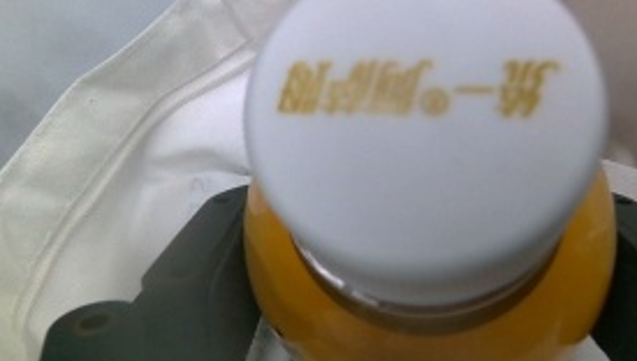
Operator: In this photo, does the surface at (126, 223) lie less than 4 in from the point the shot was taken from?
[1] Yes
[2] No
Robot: [2]
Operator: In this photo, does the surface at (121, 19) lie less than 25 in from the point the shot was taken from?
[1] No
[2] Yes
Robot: [2]
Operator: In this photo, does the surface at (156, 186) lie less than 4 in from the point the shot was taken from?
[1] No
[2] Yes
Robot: [1]
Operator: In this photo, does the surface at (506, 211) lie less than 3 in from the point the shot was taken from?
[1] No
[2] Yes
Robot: [2]
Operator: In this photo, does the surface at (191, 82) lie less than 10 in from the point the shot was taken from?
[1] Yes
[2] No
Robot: [1]
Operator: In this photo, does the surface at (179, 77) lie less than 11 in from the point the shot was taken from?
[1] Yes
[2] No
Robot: [1]
